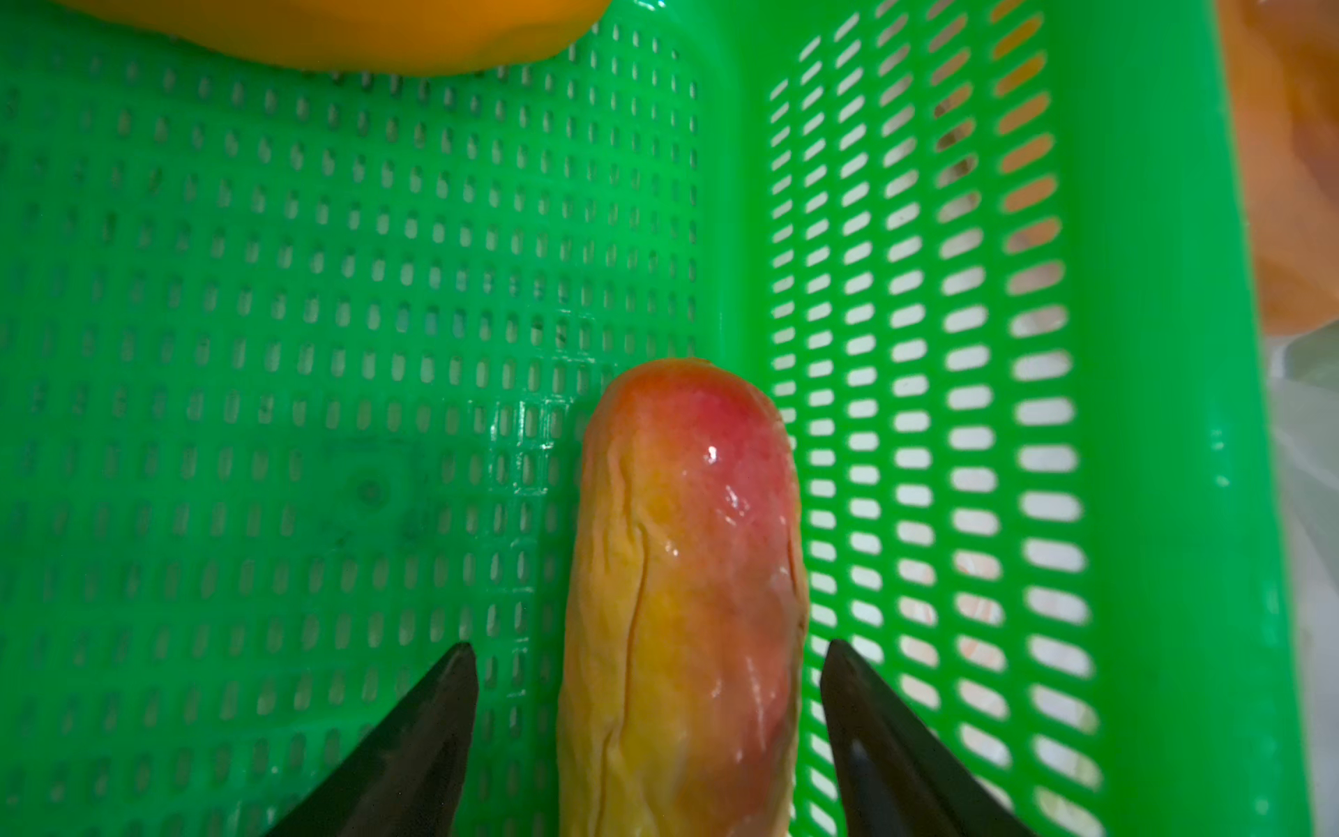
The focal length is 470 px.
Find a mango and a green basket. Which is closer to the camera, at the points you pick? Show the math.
Mango: at (690, 585), depth ≈ 9.1 cm
Green basket: at (337, 286), depth ≈ 11.8 cm
Compare the depths: 9.1 < 11.8
Closer: mango
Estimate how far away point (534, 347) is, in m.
0.132
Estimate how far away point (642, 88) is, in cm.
15.0
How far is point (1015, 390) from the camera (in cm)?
8.9
